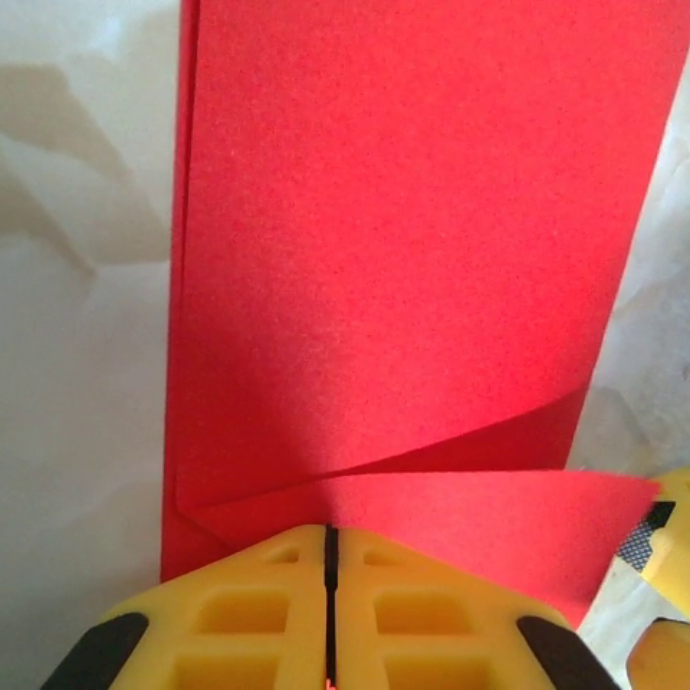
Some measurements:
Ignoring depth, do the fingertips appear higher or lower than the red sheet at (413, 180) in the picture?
Lower.
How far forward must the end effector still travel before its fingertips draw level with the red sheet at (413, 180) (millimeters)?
15 mm.
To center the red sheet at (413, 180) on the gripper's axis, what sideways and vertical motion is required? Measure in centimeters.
Right by 1.1 cm, up by 5.8 cm.
